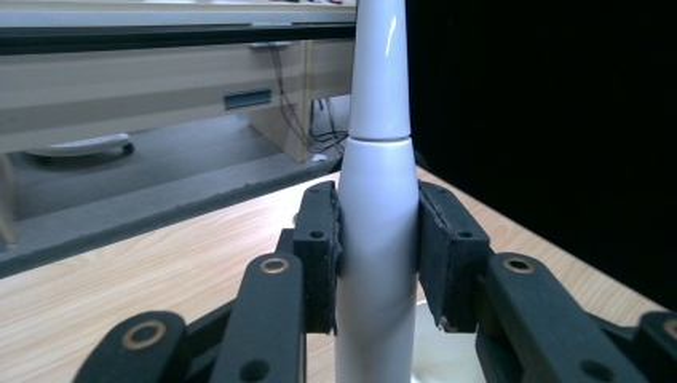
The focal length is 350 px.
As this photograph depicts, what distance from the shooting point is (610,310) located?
38.1cm

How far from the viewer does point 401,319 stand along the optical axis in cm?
10.2

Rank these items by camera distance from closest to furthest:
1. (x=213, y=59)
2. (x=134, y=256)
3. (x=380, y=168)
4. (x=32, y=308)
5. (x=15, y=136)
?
(x=380, y=168)
(x=32, y=308)
(x=134, y=256)
(x=15, y=136)
(x=213, y=59)

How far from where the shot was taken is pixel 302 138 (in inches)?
72.85

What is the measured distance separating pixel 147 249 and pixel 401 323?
38.8 cm

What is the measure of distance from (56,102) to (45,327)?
1146 mm

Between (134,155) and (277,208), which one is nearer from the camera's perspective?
(277,208)

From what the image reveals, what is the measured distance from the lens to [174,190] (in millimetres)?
1619

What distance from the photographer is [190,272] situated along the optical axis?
1.251 ft

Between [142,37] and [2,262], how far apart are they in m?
0.940

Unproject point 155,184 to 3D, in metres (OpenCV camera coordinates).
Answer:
(-0.877, -0.036, 1.654)

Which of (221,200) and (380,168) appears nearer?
(380,168)

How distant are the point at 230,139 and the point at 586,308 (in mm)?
2023

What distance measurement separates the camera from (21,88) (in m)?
1.070

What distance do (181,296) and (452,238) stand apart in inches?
13.72

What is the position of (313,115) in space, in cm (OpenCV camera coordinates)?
(-17.2, -52.3, 238.4)

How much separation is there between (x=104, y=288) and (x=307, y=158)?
1644 millimetres

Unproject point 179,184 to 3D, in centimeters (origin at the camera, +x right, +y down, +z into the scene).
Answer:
(-76.9, -3.6, 167.1)

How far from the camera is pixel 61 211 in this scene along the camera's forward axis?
1431mm

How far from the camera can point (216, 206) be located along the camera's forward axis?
1549 millimetres

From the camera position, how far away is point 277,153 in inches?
79.09

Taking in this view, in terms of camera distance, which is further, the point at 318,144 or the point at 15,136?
the point at 318,144

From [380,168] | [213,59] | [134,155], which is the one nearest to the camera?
[380,168]
